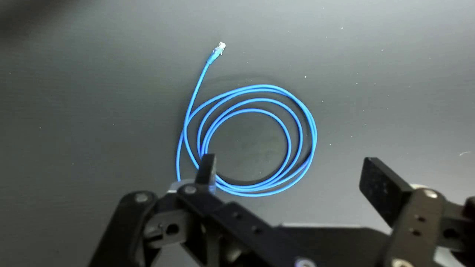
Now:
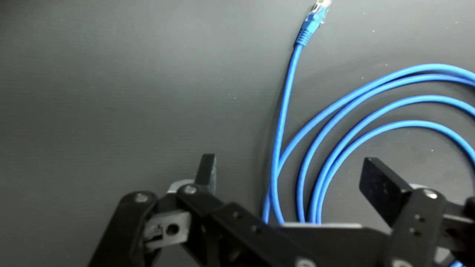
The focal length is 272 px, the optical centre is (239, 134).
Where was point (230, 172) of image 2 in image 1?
[165, 117]
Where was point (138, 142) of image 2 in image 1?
[119, 94]
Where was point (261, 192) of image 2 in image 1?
[179, 130]
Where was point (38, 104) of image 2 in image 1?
[69, 66]
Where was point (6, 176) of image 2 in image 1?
[49, 99]
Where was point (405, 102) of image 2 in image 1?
[256, 100]
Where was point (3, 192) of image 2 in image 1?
[47, 106]
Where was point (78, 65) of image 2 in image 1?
[92, 50]
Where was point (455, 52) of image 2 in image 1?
[287, 80]
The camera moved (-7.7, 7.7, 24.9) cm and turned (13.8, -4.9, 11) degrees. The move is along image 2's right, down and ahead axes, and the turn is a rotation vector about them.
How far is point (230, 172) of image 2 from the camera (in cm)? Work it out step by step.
Same point in image 1: (165, 117)
Lens distortion: small
Corrected for the turn = (165, 117) rotated by (-13.8, 4.9, -11) degrees = (193, 195)
Shift in x = 193 - 230 = -37 px
Pixels from centre = 193 - 239 = -46 px
Depth = (focal length · move right - pixels from centre · move ahead) / shift = (272 · (-7.7) - (-46) · 24.9) / (-37) = (-2094.4 - (-1145.4)) / (-37) = -949 / (-37) = 25.6 cm
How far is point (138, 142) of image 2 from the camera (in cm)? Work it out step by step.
Same point in image 1: (119, 94)
Lens distortion: small
Corrected for the turn = (119, 94) rotated by (-13.8, 4.9, -11) degrees = (146, 181)
Shift in y = 181 - 142 = 39 px
Pixels from centre = 181 - 134 = 47 px
Depth = (focal length · move down - pixels from centre · move ahead) / shift = (272 · 7.7 - 47 · 24.9) / 39 = (2094.4 - 1170.3) / 39 = 924.1 / 39 = 23.7 cm
